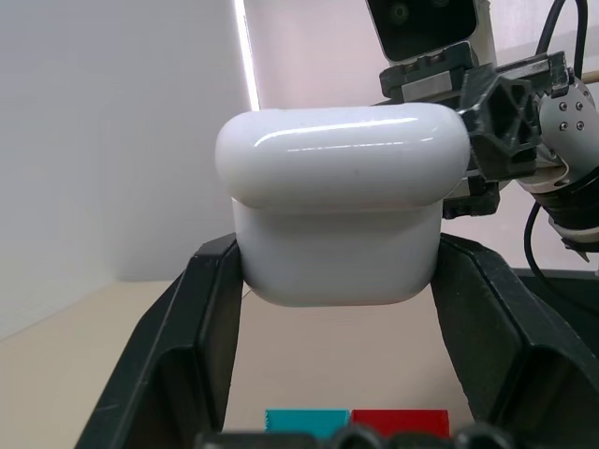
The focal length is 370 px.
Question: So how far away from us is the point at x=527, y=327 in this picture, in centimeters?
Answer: 6.0 centimeters.

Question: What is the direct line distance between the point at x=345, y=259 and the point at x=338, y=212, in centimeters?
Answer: 1.3 centimeters.

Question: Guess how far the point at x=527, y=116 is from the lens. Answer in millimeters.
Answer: 99 millimeters.

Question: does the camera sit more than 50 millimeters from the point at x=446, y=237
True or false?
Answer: True.

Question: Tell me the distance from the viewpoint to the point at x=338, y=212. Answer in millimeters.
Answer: 78 millimeters.

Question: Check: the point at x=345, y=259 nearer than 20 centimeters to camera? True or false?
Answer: True.

